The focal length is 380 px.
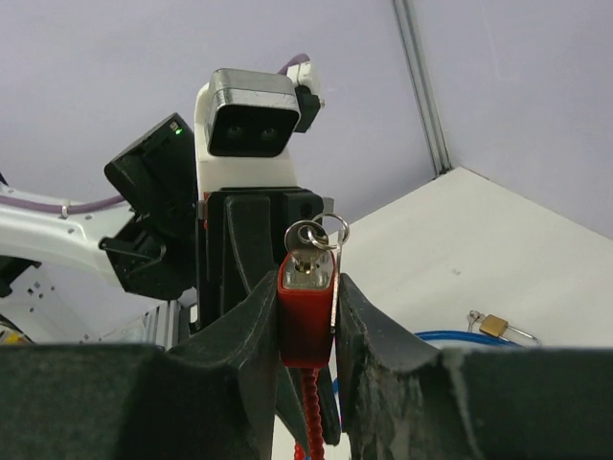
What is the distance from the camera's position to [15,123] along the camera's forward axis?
2.164 ft

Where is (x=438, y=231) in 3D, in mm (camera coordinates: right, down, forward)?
(247, -6, 721)

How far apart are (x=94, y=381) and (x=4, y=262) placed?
0.491m

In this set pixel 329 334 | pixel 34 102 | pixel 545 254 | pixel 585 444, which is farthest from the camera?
pixel 34 102

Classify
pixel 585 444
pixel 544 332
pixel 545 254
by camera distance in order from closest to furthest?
pixel 585 444
pixel 544 332
pixel 545 254

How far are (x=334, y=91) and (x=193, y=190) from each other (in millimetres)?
608

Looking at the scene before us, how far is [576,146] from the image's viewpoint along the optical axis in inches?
20.79

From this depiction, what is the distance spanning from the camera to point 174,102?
2.341ft

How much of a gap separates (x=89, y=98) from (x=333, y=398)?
723mm

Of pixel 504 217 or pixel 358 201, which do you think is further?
pixel 358 201

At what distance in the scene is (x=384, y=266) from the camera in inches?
27.71

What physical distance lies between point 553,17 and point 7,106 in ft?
2.796

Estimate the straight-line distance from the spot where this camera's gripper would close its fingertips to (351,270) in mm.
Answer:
589

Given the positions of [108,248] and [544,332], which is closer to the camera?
[108,248]

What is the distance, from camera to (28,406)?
0.101 ft

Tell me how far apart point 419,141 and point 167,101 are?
56.2cm

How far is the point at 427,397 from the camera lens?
4.3 cm

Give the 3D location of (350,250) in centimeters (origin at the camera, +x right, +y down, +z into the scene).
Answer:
(8.4, 3.4, 78.3)

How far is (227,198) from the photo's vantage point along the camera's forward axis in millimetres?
190

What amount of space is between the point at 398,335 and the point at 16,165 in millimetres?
843

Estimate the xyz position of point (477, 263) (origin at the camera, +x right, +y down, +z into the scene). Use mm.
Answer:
(278, 48, 620)

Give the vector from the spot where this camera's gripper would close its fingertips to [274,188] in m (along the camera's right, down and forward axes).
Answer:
(-0.019, -0.045, 0.063)

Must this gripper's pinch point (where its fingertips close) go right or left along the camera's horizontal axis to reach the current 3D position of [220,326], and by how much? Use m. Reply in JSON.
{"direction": "left", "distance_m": 0.021}

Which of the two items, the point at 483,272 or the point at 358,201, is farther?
the point at 358,201

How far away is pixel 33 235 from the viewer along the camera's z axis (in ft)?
1.086

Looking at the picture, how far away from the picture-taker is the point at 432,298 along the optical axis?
0.599 meters

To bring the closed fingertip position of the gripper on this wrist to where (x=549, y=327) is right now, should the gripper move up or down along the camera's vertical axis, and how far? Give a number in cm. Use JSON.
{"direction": "down", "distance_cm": 10.3}
